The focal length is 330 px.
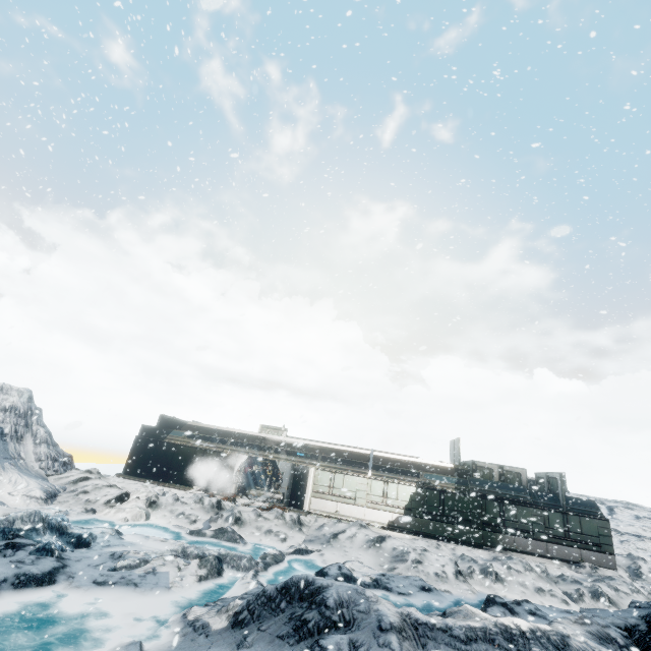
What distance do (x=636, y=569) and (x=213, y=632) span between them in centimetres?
2518

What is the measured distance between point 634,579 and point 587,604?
7562 millimetres

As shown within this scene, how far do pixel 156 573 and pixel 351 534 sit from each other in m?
10.7

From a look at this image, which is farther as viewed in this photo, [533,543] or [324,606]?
[533,543]

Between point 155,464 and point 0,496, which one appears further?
point 155,464

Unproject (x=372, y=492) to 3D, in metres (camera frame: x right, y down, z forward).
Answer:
(3.15, 11.13, 21.66)

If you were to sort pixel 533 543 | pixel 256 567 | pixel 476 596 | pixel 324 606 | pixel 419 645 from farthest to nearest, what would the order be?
pixel 533 543 > pixel 476 596 > pixel 256 567 > pixel 324 606 > pixel 419 645

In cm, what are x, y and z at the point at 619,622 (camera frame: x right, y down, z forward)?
(946, 952, 1045)

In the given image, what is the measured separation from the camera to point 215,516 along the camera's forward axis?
59.5ft

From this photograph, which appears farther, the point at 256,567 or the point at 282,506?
the point at 282,506

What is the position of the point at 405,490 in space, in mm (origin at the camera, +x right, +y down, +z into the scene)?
(5267, 10902, 21469)

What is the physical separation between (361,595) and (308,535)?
11.9m

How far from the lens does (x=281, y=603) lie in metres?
7.75

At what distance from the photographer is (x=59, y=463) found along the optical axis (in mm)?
21453

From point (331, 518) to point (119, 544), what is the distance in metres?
12.8

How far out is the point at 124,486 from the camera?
67.4 feet

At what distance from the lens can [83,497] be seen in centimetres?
1758

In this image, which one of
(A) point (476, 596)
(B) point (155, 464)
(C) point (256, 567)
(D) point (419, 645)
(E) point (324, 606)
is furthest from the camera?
(B) point (155, 464)

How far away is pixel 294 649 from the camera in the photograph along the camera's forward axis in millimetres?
6484

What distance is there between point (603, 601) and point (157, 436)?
92.4 feet

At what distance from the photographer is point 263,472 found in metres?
29.5

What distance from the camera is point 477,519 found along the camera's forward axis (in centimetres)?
2034

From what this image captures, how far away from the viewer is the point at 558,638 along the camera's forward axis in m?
7.42
